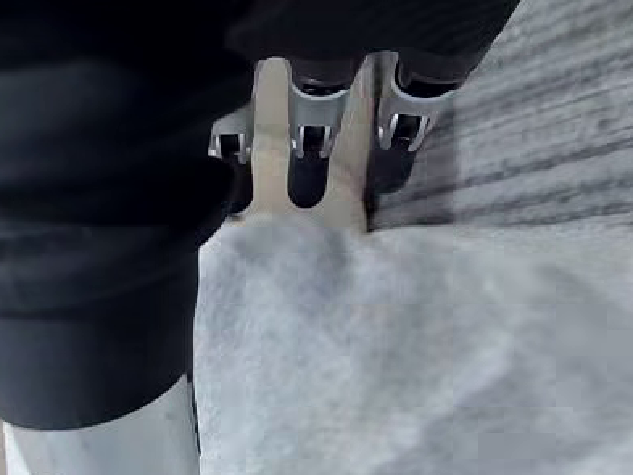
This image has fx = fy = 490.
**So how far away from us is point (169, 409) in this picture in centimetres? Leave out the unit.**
6.3

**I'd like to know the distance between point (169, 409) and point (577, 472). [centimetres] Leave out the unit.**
10.1

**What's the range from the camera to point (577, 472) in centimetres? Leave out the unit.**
11.7

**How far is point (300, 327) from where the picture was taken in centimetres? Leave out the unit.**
14.5

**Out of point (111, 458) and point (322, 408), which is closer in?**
point (111, 458)

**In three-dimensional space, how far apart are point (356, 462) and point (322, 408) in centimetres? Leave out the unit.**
2.0

